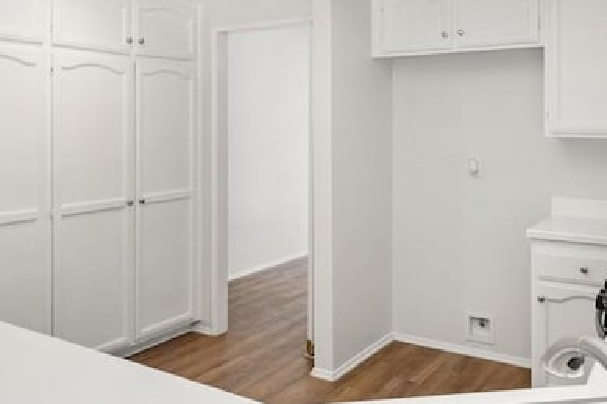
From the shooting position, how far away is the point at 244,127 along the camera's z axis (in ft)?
21.2

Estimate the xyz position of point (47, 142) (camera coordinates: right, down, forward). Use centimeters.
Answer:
(-133, -31, 341)

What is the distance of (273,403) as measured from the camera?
347cm

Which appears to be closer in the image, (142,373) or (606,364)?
(606,364)

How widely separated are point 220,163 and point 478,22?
183 centimetres

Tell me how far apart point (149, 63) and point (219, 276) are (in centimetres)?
150

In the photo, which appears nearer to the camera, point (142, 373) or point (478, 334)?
point (142, 373)

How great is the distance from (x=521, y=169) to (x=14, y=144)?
9.21ft

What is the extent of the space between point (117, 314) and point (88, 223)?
589 mm

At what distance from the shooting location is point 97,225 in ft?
12.3

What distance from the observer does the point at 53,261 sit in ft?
11.5

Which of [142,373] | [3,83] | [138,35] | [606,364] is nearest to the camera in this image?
[606,364]

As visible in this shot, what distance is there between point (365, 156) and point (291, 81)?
10.6 ft

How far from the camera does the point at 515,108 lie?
4005 millimetres

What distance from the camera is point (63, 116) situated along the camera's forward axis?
11.4 ft

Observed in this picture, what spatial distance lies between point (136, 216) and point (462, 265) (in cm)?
202

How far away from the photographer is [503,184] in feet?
13.4

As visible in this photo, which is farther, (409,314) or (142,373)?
(409,314)

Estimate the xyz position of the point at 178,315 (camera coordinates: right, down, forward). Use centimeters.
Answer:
(-82, 74, 438)

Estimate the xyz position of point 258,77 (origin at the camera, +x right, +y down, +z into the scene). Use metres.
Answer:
(-0.45, -1.23, 6.55)

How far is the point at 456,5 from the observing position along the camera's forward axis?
12.5 feet

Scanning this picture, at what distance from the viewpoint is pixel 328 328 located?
3.74 m

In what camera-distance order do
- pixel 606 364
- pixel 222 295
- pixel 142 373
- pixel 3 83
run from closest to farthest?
1. pixel 606 364
2. pixel 142 373
3. pixel 3 83
4. pixel 222 295
